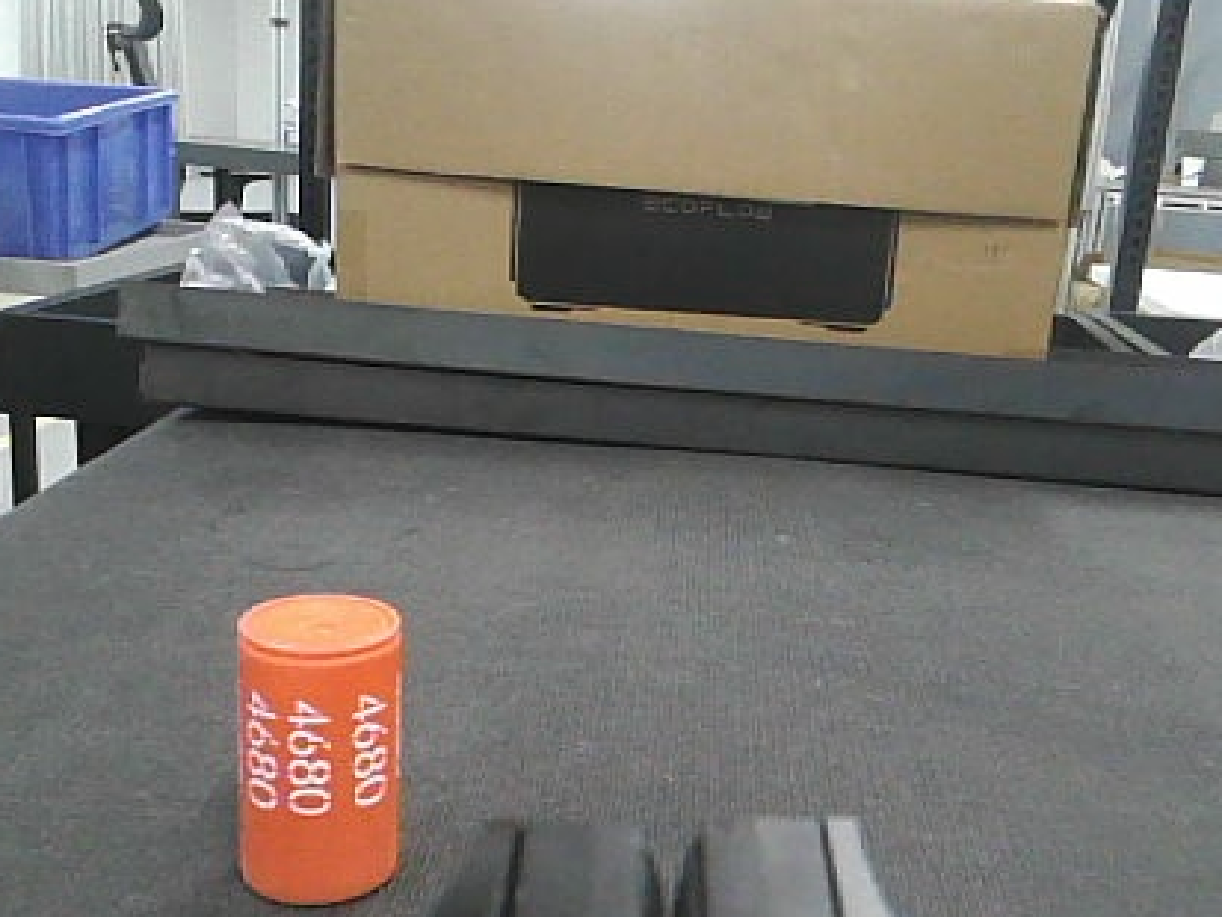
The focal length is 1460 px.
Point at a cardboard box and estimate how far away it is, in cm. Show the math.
Position in the image: (708, 137)
Edge pixels: (335, 123), (1075, 182)
Apparent size = √((1075 − 335)² + (182 − 123)²) = 742 px
Physical size ≈ 45.4 cm
Distance = focal length × physical size ÷ apparent size = 1460 × 45.4 ÷ 742 = 89.3 cm
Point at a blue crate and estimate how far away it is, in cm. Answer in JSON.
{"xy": [63, 176], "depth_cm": 148.9}
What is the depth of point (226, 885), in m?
0.42
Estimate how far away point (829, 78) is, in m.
0.88
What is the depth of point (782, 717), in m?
0.56
